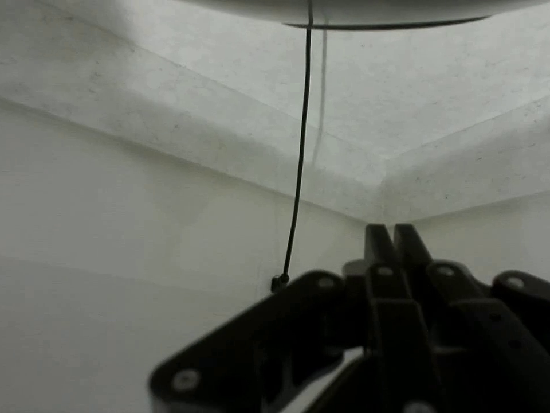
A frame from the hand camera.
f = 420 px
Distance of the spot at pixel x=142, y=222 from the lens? 649 mm
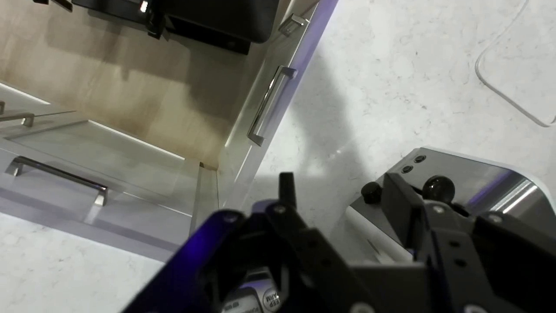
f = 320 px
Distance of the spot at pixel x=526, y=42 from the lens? 483 mm
